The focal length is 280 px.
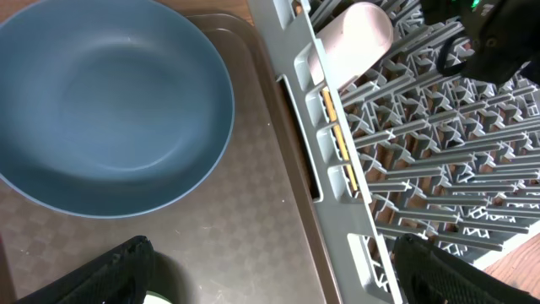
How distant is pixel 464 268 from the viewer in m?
0.07

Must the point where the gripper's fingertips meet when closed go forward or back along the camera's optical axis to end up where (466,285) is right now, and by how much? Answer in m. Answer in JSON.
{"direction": "back", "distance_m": 0.033}

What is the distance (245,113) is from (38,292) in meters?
0.27

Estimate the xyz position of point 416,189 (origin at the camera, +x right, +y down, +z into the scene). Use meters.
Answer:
(0.196, 0.050, 0.369)

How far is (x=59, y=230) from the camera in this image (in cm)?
24.7

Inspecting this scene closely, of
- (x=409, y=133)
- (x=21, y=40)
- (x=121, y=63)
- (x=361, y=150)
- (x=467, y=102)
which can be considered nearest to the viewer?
(x=21, y=40)

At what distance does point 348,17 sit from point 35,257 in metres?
0.36

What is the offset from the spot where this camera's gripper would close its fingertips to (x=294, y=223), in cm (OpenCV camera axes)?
(2.7, 4.9, 22.7)

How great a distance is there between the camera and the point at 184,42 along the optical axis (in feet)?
0.91

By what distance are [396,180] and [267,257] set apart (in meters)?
0.19

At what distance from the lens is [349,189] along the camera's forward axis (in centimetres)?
27.3

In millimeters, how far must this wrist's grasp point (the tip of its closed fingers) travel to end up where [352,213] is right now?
190

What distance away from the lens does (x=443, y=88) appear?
41.1 cm

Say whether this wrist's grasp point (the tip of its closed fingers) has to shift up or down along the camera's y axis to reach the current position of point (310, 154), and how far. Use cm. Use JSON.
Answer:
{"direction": "up", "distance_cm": 3.1}

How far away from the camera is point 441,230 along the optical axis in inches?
14.98

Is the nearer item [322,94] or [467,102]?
[322,94]

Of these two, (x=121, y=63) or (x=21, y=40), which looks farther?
(x=121, y=63)

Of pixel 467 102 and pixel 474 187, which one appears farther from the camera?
pixel 467 102

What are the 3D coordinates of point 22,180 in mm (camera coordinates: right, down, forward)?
(-195, 22, 212)

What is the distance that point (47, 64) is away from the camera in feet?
0.82

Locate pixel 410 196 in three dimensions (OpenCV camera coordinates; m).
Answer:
(0.184, 0.058, 0.363)

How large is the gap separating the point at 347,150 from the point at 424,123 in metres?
0.16

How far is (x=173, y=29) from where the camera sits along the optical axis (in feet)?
0.89

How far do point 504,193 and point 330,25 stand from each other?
40.1cm

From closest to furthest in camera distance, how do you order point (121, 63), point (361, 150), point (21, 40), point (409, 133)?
point (21, 40)
point (121, 63)
point (361, 150)
point (409, 133)

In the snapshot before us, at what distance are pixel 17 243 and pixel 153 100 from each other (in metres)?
0.17

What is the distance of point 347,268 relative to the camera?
0.30 metres
